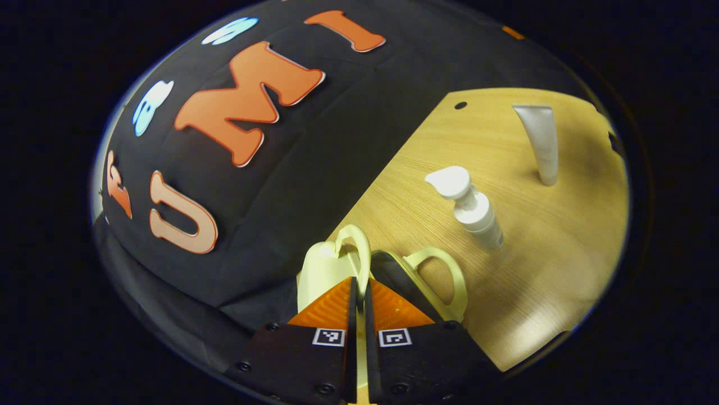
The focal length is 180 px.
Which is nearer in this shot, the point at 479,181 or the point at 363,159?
the point at 479,181

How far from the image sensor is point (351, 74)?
14.55 inches

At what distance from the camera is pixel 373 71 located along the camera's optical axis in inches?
14.63

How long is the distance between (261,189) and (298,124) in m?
0.240

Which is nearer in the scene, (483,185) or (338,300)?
(338,300)

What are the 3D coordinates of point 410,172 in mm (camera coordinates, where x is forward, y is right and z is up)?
(385, 117, 85)

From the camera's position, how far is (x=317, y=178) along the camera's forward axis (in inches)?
20.95

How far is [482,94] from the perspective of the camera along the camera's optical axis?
35.8 cm

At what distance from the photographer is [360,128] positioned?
0.485 meters

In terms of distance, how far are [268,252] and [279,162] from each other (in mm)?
340

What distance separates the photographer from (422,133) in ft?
1.503

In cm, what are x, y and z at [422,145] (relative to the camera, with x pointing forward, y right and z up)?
(41.6, 16.2, 17.3)

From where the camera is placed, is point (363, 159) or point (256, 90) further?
point (363, 159)

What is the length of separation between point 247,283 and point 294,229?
319 mm

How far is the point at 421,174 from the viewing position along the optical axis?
0.353 metres

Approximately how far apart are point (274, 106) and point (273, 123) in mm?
58

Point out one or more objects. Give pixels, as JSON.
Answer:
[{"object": "white tube", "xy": [542, 140]}, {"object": "wooden table", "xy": [539, 264]}, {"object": "small yellow suitcase", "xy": [323, 270]}, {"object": "white pump bottle", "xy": [474, 211]}]

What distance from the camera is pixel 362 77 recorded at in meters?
0.380
